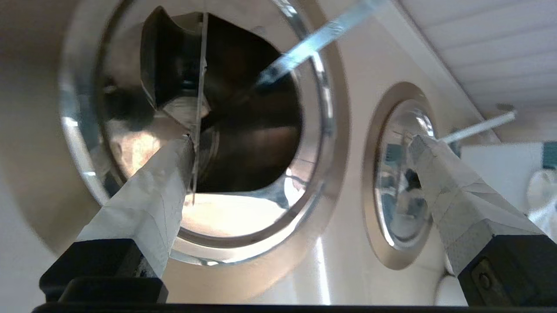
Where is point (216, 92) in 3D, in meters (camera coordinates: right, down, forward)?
(-0.049, -0.053, 0.221)

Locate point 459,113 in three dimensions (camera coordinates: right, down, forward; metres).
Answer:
(0.420, -0.109, 0.652)

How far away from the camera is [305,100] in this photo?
0.293 m

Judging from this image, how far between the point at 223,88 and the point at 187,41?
0.047 m

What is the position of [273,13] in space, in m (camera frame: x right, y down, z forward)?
(-0.006, -0.134, 0.256)

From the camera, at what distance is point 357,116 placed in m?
0.362

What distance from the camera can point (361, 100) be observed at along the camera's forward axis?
0.367 meters

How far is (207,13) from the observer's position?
21.0 cm

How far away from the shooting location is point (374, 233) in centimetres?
39.4

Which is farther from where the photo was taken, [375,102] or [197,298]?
[375,102]

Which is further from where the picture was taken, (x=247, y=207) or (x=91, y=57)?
(x=247, y=207)

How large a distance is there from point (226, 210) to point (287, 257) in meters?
0.089

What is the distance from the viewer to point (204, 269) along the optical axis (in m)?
0.212

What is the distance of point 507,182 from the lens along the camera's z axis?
0.629 meters

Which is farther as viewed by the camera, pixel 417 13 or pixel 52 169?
pixel 417 13

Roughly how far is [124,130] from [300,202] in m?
0.174

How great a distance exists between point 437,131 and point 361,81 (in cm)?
28.7

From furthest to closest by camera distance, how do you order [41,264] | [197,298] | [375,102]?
[375,102], [197,298], [41,264]

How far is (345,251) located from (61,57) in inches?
12.88

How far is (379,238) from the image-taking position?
40.4 centimetres

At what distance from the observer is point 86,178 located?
162mm

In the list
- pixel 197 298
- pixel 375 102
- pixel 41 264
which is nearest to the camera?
pixel 41 264

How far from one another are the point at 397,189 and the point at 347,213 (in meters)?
0.137
